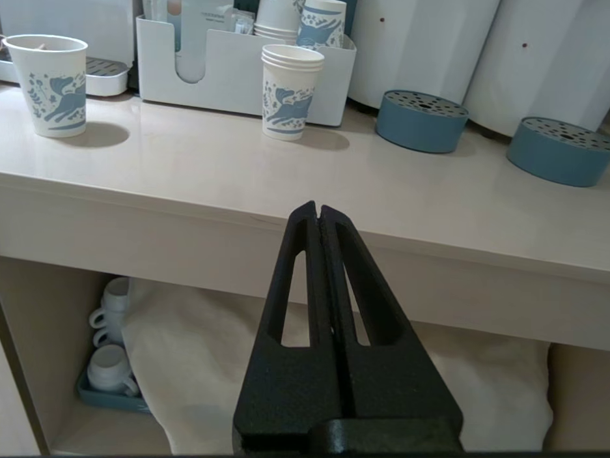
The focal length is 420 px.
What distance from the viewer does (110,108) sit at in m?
0.528

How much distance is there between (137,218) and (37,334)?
0.301m

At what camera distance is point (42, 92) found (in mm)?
404

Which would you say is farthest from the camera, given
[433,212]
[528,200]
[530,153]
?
[530,153]

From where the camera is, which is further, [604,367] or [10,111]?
[604,367]

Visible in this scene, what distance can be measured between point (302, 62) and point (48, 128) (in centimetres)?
27.8

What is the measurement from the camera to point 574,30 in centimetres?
56.8

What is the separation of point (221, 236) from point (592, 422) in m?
0.625

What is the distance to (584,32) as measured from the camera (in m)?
0.566

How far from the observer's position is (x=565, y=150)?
544mm

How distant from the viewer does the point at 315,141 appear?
1.788 feet

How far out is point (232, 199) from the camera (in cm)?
38.8

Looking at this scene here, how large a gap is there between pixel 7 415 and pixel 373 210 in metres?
0.566

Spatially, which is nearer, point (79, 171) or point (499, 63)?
point (79, 171)

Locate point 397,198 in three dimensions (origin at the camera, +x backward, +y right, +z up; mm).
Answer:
(-448, 95, 32)

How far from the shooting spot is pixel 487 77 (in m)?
0.655

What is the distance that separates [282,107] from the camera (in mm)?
506

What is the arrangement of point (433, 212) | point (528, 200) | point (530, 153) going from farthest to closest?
point (530, 153) → point (528, 200) → point (433, 212)

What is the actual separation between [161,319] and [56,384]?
0.182 metres

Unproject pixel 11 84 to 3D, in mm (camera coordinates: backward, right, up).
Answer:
(-549, -391, 193)

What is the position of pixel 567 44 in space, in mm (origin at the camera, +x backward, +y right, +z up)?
(-577, 341, 240)

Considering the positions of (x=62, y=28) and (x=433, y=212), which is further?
(x=62, y=28)

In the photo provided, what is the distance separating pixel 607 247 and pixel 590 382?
1.084 feet
